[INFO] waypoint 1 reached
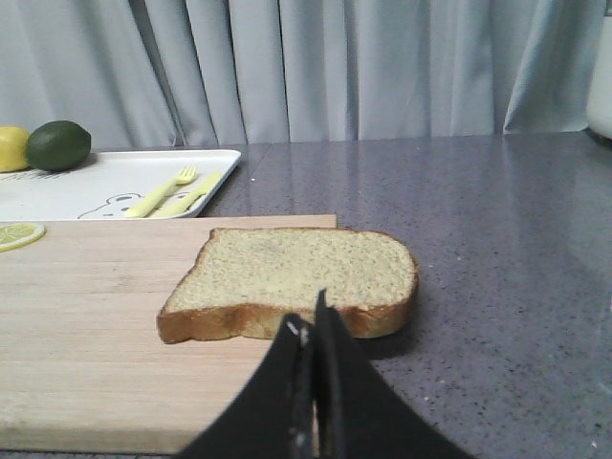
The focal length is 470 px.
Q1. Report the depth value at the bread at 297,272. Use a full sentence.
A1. Relative to the camera, the bread at 297,272 sits at a depth of 28.0 cm.

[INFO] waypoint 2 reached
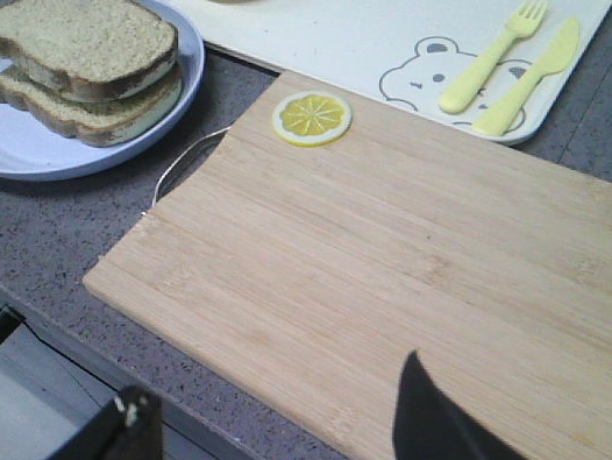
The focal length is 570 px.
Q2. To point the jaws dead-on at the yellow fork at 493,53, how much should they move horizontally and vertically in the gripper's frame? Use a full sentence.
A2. Aiming the tool tip at the yellow fork at 493,53 without moving forward requires 18.0 cm to the right and 6.8 cm up.

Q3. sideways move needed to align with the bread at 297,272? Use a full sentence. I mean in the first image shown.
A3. The arm's lateral step to align the jaws with the bread at 297,272 is 0.7 cm to the left.

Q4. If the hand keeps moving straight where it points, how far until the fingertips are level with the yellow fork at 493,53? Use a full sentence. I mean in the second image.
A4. The along-axis distance from the fingertips to the yellow fork at 493,53 works out to 39.9 cm.

